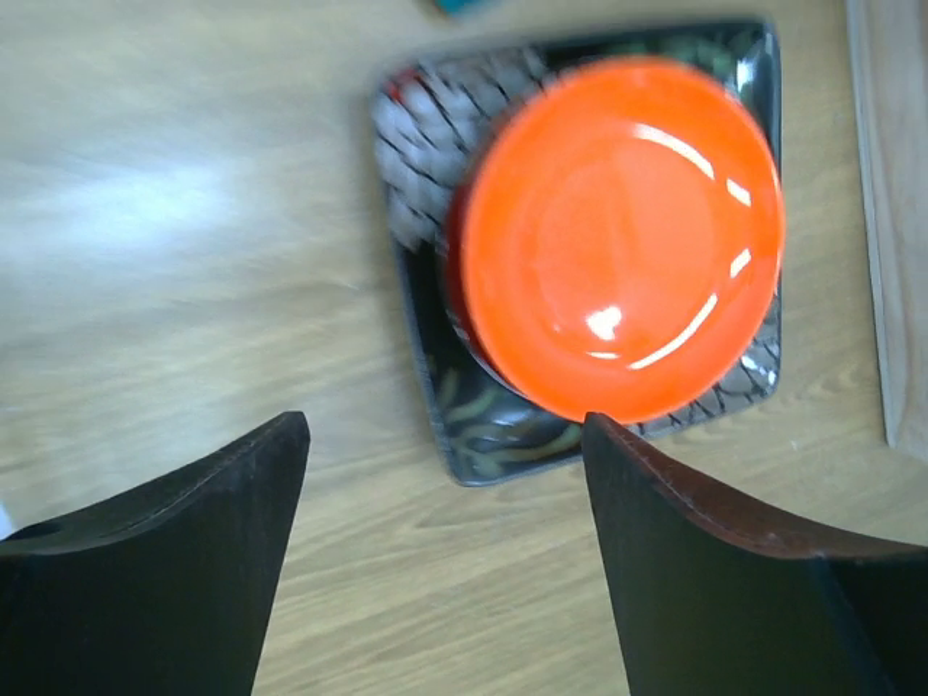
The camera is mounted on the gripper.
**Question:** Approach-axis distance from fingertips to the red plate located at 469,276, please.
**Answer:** 8.3 centimeters

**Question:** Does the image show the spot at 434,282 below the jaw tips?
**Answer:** no

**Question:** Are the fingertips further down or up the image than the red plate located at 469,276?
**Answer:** down

